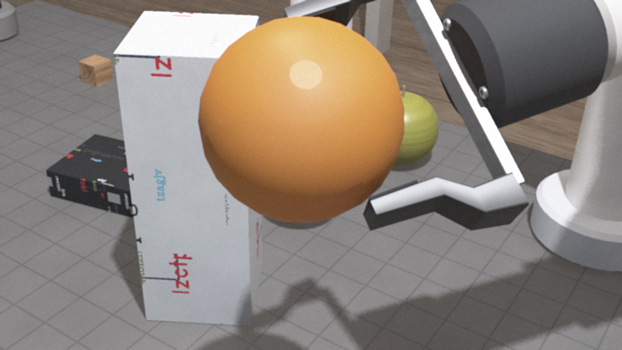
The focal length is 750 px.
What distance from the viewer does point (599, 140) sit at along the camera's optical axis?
553 millimetres

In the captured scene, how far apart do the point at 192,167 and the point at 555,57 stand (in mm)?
232

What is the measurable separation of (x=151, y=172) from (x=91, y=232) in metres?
0.177

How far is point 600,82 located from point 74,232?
1.427 ft

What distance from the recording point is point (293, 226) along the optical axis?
62.2 cm

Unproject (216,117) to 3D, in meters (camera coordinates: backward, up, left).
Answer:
(-0.277, 0.021, 0.035)

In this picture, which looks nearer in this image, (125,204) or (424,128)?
(125,204)

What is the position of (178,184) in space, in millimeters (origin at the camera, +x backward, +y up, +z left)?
(-461, -6, 81)

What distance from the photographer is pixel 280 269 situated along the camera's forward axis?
1.879ft

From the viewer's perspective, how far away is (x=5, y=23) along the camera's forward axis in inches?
36.87

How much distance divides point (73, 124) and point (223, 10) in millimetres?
2172

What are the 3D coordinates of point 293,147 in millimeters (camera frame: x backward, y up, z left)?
(-265, 10, 6)

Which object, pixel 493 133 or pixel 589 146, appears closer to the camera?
pixel 493 133

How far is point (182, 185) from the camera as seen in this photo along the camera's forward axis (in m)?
0.461

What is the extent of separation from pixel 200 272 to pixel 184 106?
0.399 ft

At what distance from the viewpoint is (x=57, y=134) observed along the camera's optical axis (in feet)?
2.444

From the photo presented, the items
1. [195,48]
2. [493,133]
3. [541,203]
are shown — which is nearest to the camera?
[493,133]

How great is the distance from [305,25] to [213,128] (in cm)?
5.2

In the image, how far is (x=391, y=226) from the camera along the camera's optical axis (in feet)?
2.047

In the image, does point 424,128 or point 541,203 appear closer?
point 541,203

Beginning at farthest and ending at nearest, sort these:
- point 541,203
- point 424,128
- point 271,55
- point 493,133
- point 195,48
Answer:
point 424,128
point 541,203
point 195,48
point 493,133
point 271,55

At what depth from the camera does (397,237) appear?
612 millimetres

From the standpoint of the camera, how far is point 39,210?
63.3 cm
